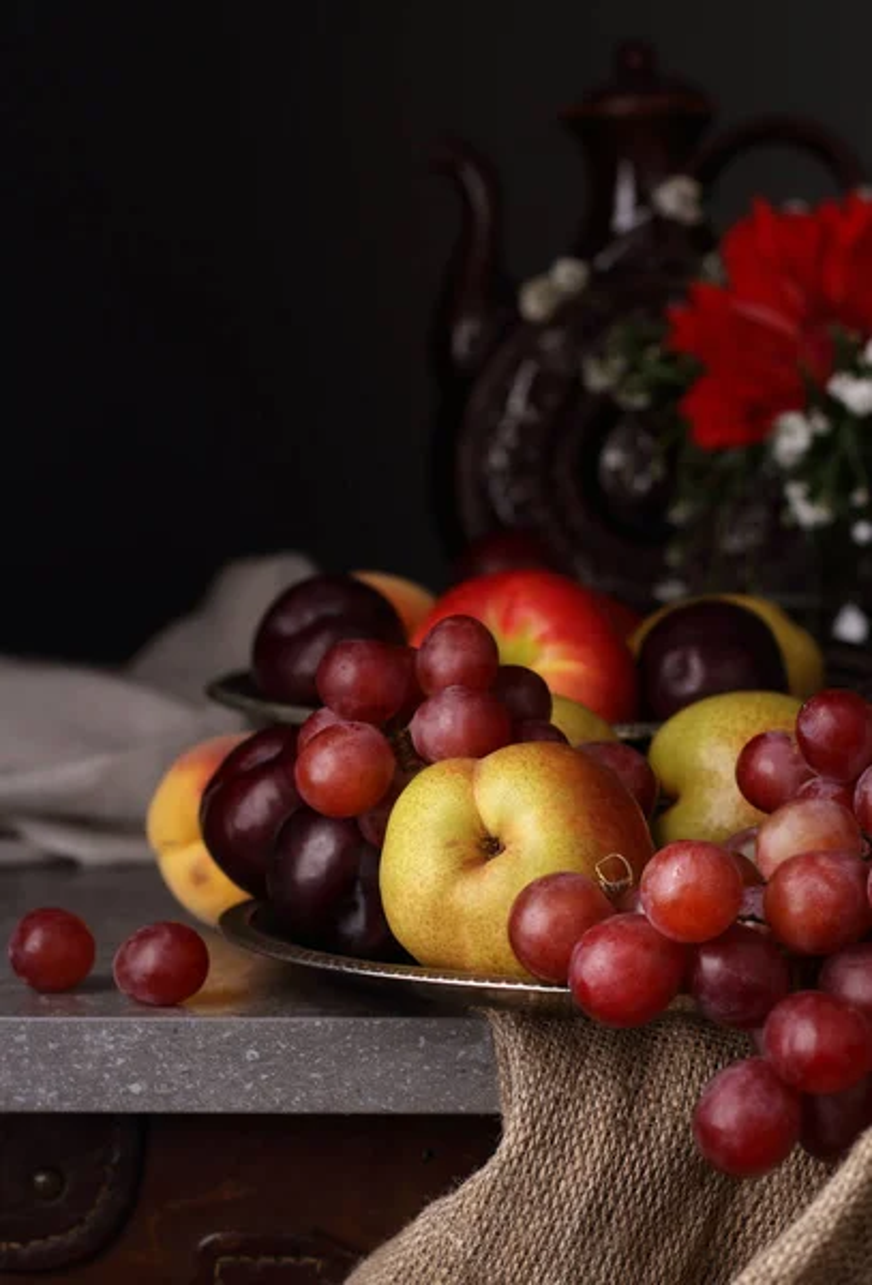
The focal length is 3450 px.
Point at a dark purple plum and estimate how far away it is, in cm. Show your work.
Location: (249, 806)
Opposite edges: (232, 879), (271, 729)
Apparent size = sqrt((271 - 232)**2 + (879 - 729)**2) = 155 px
Physical size ~ 4.7 cm
Distance = focal length * physical size / apparent size = 3450 * 4.7 / 155 = 104.6 cm
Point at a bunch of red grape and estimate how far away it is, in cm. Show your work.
Location: (412, 716)
Opposite edges: (296, 767), (528, 669)
Apparent size = sqrt((528 - 296)**2 + (767 - 669)**2) = 252 px
Physical size ~ 7.4 cm
Distance = focal length * physical size / apparent size = 3450 * 7.4 / 252 = 101.3 cm
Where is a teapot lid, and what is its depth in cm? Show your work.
Location: (639, 91)
Opposite edges: (564, 108), (701, 91)
Apparent size = sqrt((701 - 564)**2 + (108 - 91)**2) = 138 px
Physical size ~ 6.1 cm
Distance = focal length * physical size / apparent size = 3450 * 6.1 / 138 = 152.5 cm
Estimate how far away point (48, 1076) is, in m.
1.030
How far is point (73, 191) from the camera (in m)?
1.971
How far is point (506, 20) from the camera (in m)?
1.978
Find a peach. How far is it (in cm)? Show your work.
Location: (187, 834)
Opposite edges: (187, 750), (196, 917)
Apparent size = sqrt((196 - 187)**2 + (917 - 750)**2) = 167 px
Physical size ~ 5.5 cm
Distance = focal length * physical size / apparent size = 3450 * 5.5 / 167 = 113.6 cm
